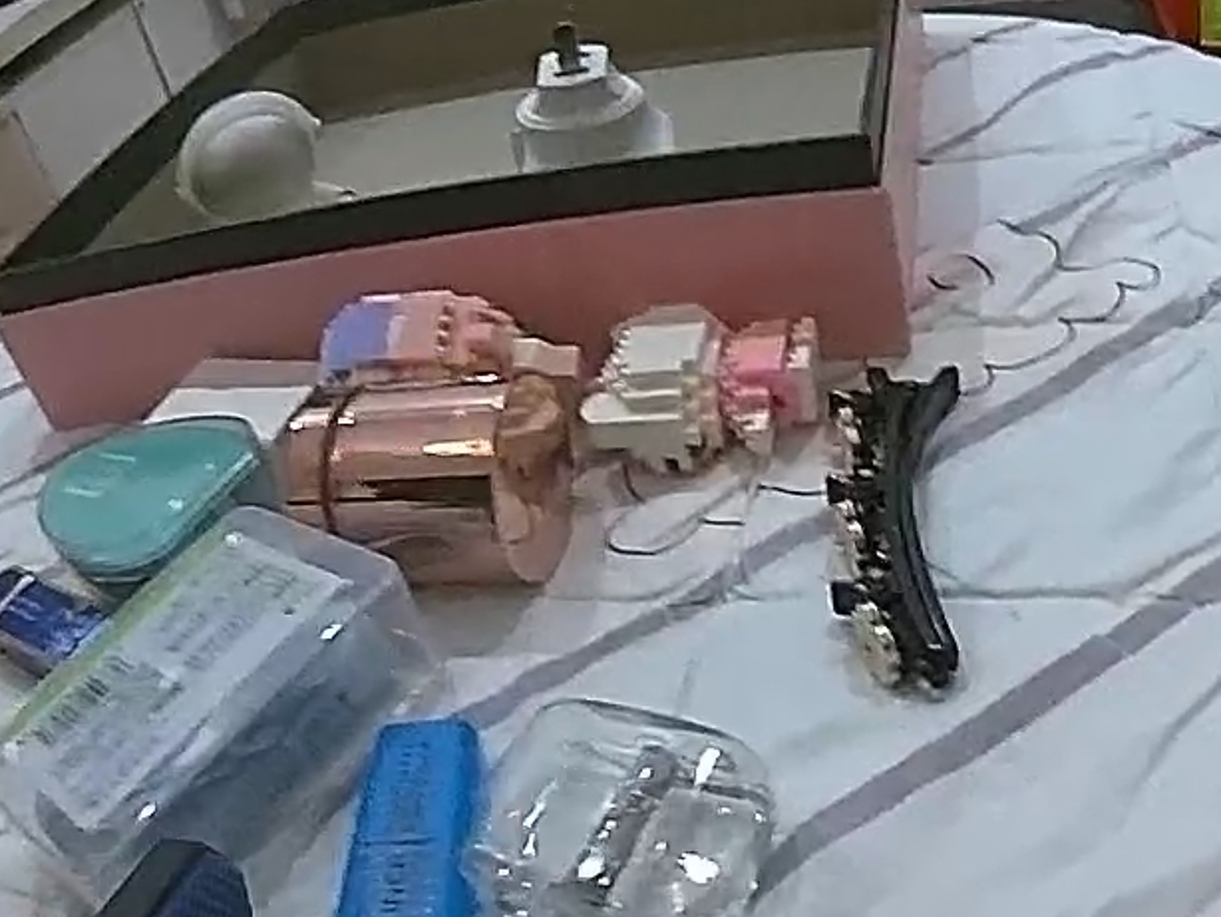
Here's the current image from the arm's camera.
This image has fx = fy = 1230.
Does the rose-gold cylinder measure under 0.03 m across? Yes or no?
no
Someone wants to drag the black hair clip to the rose-gold cylinder. Do they drag it right or left in the picture?
left
